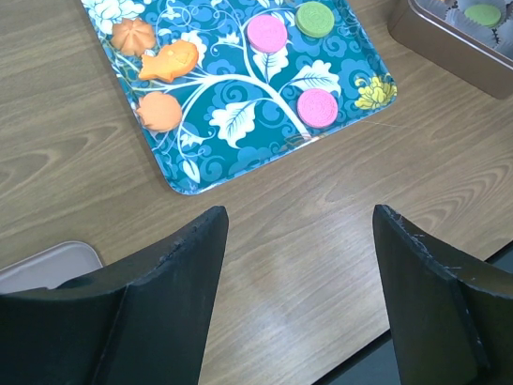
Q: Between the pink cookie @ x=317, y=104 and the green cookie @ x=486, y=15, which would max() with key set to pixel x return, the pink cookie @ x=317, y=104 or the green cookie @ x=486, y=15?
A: the green cookie
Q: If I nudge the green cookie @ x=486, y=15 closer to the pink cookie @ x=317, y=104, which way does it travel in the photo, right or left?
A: left
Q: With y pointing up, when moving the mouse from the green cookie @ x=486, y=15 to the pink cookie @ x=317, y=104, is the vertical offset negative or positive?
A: negative
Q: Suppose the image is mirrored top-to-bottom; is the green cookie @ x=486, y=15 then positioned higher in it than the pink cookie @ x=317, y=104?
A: no
